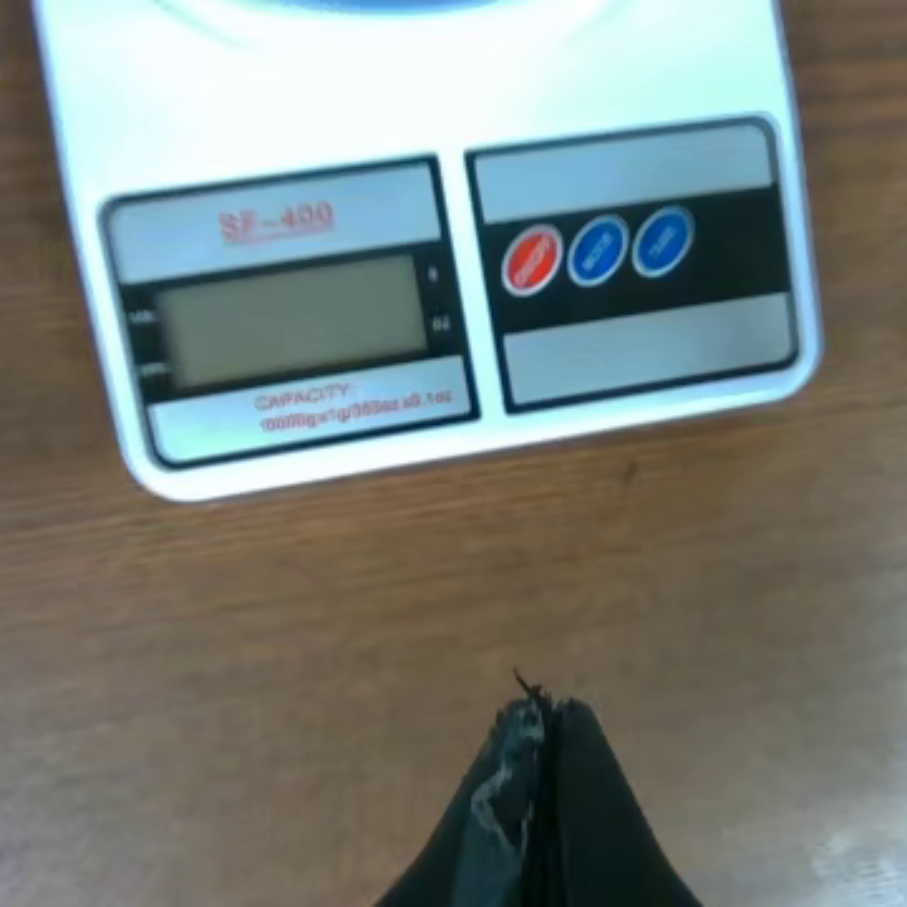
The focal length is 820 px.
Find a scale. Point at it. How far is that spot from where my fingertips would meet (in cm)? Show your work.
Where the fingertips would meet: at (555, 744), depth ≈ 9.5 cm
Scale: at (442, 210), depth ≈ 17.1 cm
Forward = object depth − fingertip depth = 17.1 − 9.5 = 7.6 cm
Right of the fingertips ≈ -2.4 cm
Down from the fingertips ≈ -8.5 cm
Straight-line distance = √(forward² + right² + down²) = √(7.6² + (-2.4)² + (-8.5)²) = 11.7 cm
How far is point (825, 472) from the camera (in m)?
0.202
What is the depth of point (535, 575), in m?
0.193
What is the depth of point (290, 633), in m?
0.186
